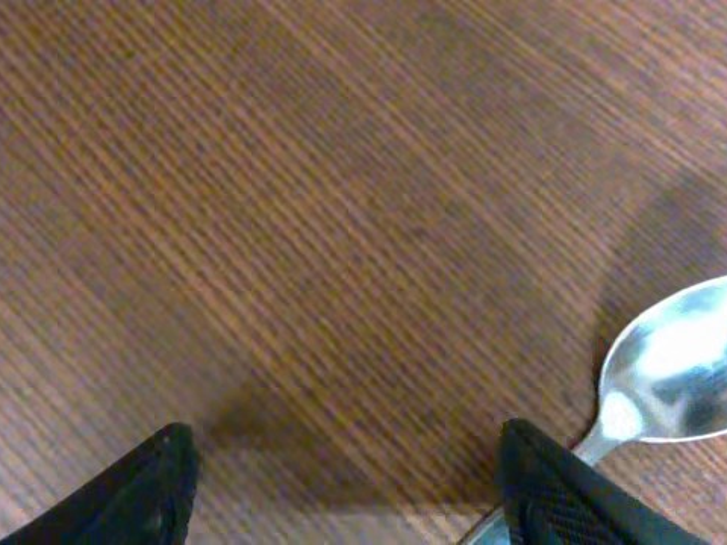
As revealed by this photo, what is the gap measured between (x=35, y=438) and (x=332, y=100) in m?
0.096

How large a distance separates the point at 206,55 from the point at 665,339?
117mm

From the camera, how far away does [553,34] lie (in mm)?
113

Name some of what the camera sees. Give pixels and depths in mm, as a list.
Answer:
- spoon [720, 361]: 98 mm

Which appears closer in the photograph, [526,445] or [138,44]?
[526,445]

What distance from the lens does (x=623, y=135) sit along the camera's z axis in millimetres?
109

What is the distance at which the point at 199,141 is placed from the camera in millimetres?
109

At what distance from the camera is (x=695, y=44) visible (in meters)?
0.113

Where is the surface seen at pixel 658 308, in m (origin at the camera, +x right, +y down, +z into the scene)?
(0.060, 0.007, 0.101)

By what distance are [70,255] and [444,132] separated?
86 mm

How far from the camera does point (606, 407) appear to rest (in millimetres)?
100

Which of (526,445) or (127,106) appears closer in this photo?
(526,445)

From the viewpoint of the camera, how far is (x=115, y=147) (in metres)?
0.109

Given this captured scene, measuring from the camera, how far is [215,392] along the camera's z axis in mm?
101

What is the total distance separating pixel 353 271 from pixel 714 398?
0.250 ft

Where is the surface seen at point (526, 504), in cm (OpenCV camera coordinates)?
(2.7, 3.9, 8.3)

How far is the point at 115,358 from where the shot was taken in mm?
102
